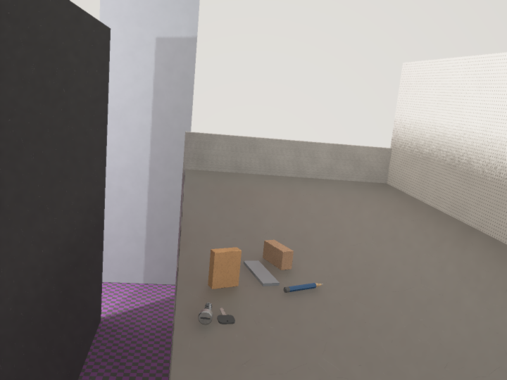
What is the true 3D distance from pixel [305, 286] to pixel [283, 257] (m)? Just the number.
0.11
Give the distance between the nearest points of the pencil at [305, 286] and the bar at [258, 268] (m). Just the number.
0.03
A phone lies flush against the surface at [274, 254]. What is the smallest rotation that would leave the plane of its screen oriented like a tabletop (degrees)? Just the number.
90
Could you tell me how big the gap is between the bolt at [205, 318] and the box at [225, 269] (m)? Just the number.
0.09
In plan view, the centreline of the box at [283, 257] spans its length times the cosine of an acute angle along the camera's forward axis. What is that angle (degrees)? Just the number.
30
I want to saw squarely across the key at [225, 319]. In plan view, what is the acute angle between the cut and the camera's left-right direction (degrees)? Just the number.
15
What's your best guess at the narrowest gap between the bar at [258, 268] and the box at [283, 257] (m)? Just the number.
0.03
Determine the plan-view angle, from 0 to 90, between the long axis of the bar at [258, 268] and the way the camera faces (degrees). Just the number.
20
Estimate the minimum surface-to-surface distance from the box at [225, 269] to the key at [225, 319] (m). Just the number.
0.08
